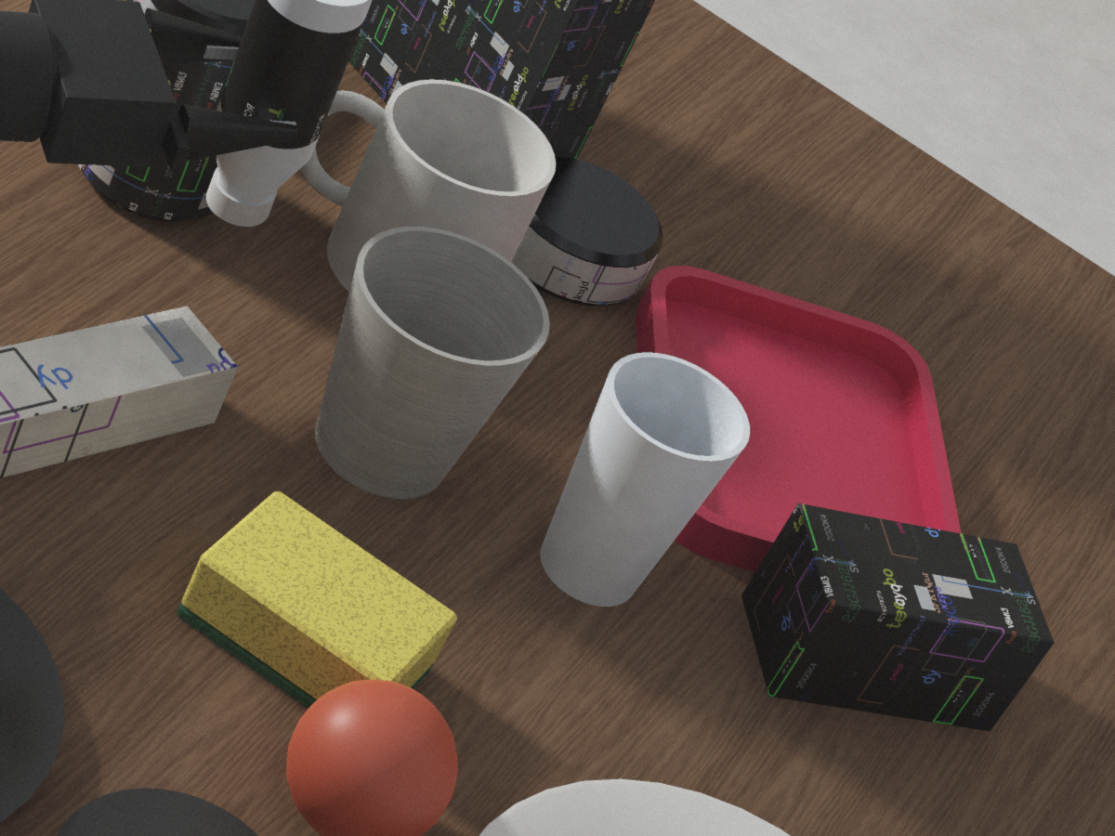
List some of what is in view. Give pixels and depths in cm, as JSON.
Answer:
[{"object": "mug", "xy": [453, 146], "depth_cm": 138.3}, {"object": "box", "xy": [895, 619], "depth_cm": 122.7}]

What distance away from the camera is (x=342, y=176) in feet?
4.663

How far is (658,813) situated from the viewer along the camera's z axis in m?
1.143

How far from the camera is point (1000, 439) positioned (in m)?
1.476

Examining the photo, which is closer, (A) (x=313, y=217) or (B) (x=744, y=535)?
(B) (x=744, y=535)

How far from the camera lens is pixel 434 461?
1.237 metres

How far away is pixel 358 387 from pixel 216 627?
0.449 ft

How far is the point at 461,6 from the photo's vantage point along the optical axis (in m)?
1.428

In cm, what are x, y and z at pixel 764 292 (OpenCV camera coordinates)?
(10.9, -6.6, 145.5)

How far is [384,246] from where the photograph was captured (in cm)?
123.2

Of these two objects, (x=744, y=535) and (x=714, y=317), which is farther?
(x=714, y=317)

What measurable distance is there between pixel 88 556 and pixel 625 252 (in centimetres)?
37.2

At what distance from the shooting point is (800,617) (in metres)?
1.235

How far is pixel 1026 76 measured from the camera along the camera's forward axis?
3582mm

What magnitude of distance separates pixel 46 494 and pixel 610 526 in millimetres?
244

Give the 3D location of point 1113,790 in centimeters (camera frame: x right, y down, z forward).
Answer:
(26.1, 17.5, 129.6)

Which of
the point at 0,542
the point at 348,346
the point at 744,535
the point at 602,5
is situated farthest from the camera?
the point at 602,5

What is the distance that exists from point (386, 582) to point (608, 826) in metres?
0.137
